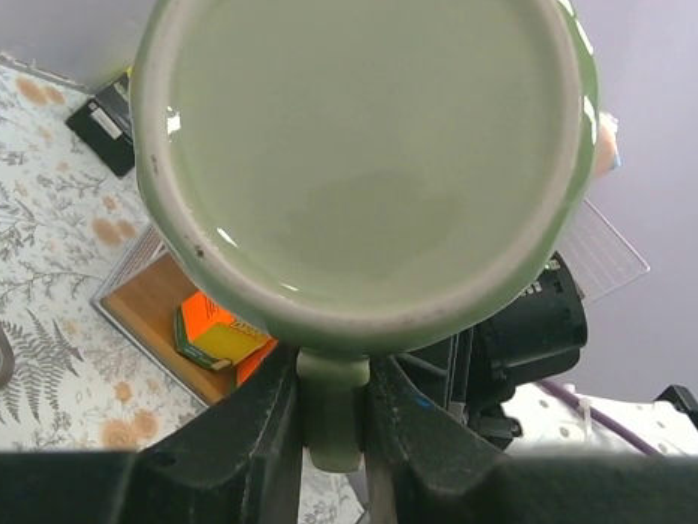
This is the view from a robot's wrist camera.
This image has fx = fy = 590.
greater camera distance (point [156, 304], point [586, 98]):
point [156, 304]
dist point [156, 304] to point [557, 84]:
635 mm
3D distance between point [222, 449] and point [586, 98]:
76 mm
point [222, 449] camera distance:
77 mm
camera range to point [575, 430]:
382 mm
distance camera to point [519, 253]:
95 mm
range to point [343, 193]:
96 mm
